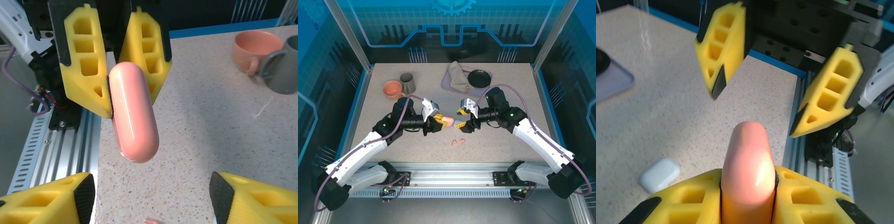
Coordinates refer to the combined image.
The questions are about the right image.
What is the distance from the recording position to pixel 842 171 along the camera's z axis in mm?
429

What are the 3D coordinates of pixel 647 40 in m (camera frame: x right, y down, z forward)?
(-0.312, -0.227, 0.574)

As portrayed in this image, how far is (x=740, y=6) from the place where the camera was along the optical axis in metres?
0.123

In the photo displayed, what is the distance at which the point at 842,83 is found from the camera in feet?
0.367

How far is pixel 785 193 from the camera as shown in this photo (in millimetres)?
64

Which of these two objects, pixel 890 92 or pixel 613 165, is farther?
pixel 890 92

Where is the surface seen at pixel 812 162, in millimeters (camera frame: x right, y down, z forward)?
(160, 119, 429)

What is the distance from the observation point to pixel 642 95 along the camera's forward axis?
42.5 cm

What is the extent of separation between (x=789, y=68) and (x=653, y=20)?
0.546 meters

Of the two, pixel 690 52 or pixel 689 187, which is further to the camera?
pixel 690 52

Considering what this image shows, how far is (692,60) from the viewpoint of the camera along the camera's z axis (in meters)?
0.565

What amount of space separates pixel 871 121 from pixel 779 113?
0.339 m

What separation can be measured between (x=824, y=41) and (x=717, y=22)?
0.084 meters

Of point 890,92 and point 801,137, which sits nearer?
point 801,137

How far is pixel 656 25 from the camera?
64.9cm

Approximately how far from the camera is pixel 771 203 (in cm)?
6.7

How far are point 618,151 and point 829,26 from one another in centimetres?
37.8
